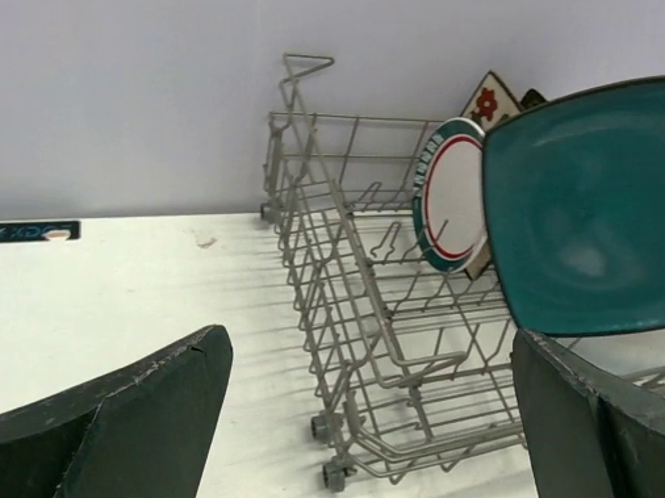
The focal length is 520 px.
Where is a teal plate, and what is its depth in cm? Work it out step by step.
Pixel: (605, 180)
Edges: (606, 87), (640, 330)
Size in pixels = √((640 - 606)² + (330 - 87)²) = 245 px
True size ≈ 18.3 cm
Distance from the camera = focal length · true size / size in pixels = 520 · 18.3 / 245 = 38.8 cm
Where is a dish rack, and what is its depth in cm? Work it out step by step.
Pixel: (406, 340)
Edges: (352, 114), (432, 465)
Size in pixels = √((432 - 352)² + (465 - 114)²) = 360 px
True size ≈ 46.4 cm
Distance from the camera = focal length · true size / size in pixels = 520 · 46.4 / 360 = 67.0 cm
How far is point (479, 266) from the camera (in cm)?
71.3
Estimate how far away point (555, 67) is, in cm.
74.7
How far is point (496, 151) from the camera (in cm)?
39.1
